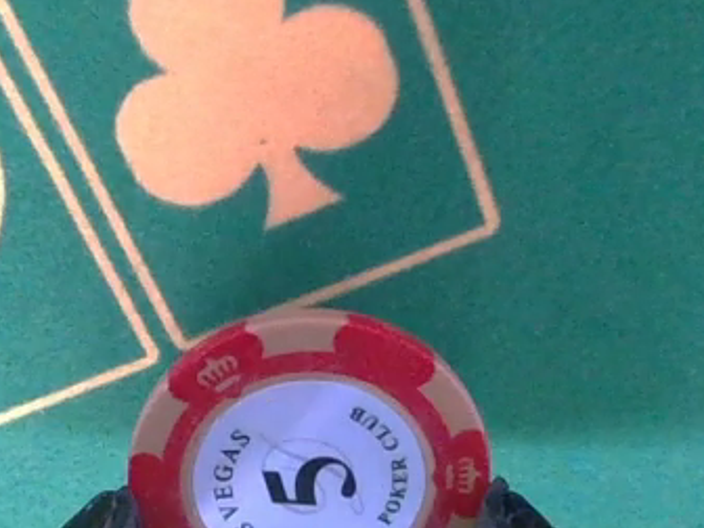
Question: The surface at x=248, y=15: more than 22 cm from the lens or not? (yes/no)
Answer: no

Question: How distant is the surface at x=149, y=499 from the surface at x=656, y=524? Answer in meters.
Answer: ~0.073 m

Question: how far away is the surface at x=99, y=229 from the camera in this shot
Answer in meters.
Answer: ~0.096 m

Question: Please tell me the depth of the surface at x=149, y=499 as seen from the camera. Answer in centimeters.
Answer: ~8.9 cm

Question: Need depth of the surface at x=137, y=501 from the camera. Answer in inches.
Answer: ~3.5 in

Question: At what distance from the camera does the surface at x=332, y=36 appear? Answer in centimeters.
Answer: ~9.0 cm

